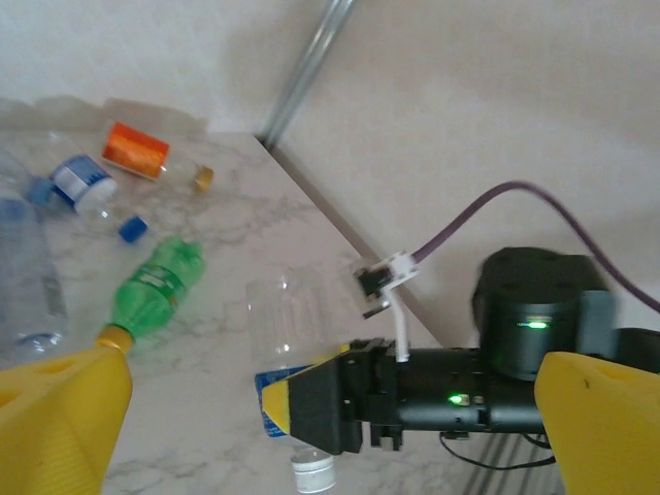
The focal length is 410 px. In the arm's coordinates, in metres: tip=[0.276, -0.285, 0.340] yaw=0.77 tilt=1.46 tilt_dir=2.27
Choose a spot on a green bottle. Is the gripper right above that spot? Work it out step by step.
Green bottle: at (147, 299)
Going straight down, the gripper lands: below the image
Error right in the image: about -0.057 m
Error up in the image: about 0.223 m
Image right, in the arm's axes = (cos(yaw), sin(yaw)) = (cos(0.77), sin(0.77)) = (0.718, 0.696)
Image up, in the arm's axes = (-sin(yaw), cos(yaw)) = (-0.696, 0.718)
Move = error right * image right + error up * image up = -0.057 * (0.718, 0.696) + 0.223 * (-0.696, 0.718) = (-0.196, 0.120) m
Goal = tip + move = (0.276, -0.285) + (-0.196, 0.120) = (0.080, -0.165) m
Length of the move = sqrt((-0.196)^2 + 0.120^2) = 0.230 m
Lined up (within 0.02 m)? 0.230 >= 0.02, so no
